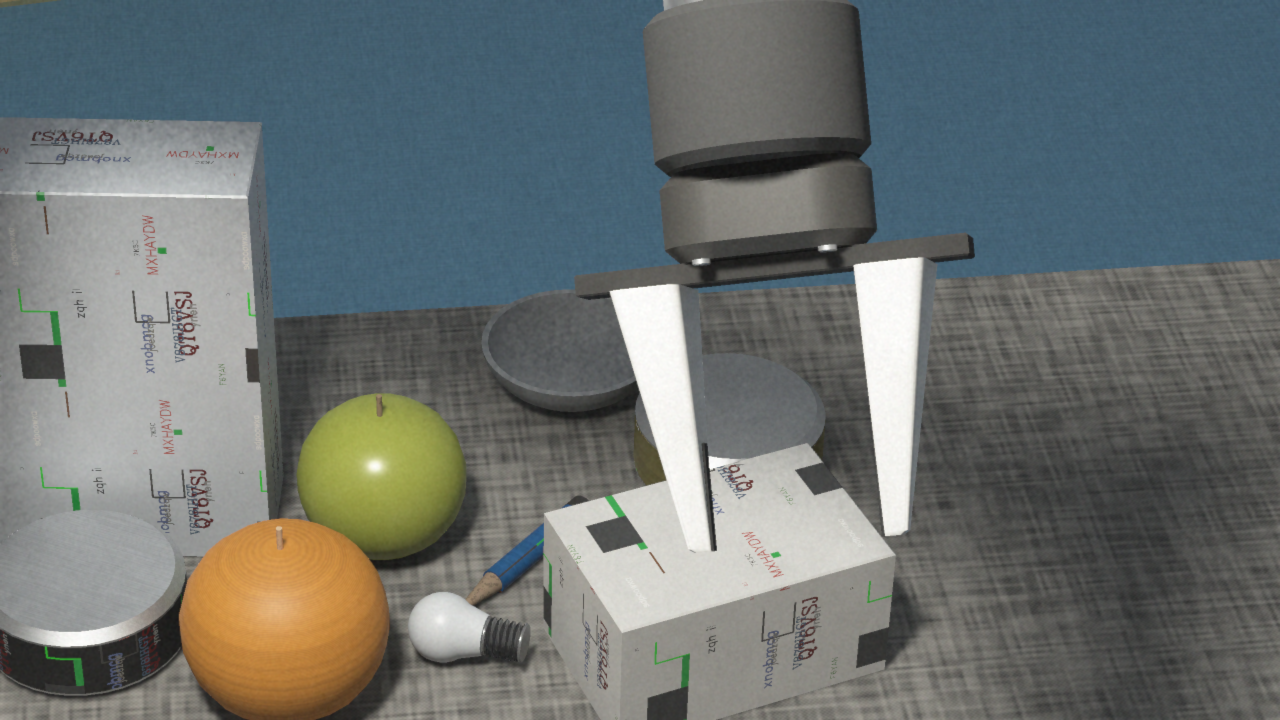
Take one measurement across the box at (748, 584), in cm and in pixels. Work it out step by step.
Real size ~ 14.8 cm
Edges: (550, 637), (889, 547)
Apparent size = sqrt((889 - 550)**2 + (637 - 547)**2) = 351 px
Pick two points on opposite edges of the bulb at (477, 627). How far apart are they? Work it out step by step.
Real size ~ 5.0 cm
Edges: (408, 626), (529, 628)
Apparent size = sqrt((529 - 408)**2 + (628 - 626)**2) = 121 px
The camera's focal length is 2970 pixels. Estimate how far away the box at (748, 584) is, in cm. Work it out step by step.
Distance = focal length * real size / apparent size = 2970 * 14.8 / 351 = 125.2 cm
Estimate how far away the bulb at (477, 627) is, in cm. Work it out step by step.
Distance = focal length * real size / apparent size = 2970 * 5.0 / 121 = 122.7 cm
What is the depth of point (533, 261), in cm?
263.9
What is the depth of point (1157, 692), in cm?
123.1
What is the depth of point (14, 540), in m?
1.237
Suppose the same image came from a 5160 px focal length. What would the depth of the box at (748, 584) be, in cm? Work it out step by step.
Distance = focal length * real size / apparent size = 5160 * 14.8 / 351 = 217.6 cm
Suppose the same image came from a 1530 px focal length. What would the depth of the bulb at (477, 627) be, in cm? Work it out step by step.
Distance = focal length * real size / apparent size = 1530 * 5.0 / 121 = 63.2 cm
